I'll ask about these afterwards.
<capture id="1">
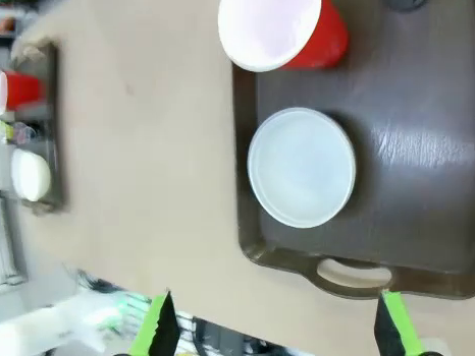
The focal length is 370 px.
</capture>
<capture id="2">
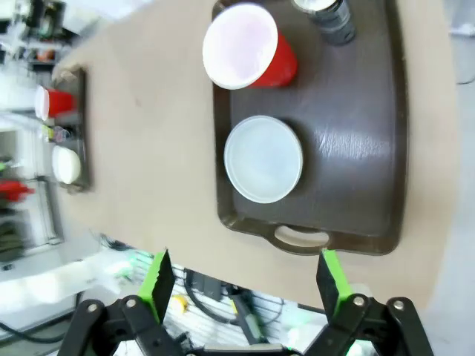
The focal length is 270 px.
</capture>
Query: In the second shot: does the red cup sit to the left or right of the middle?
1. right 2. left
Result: 2
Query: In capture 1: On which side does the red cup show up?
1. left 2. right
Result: 1
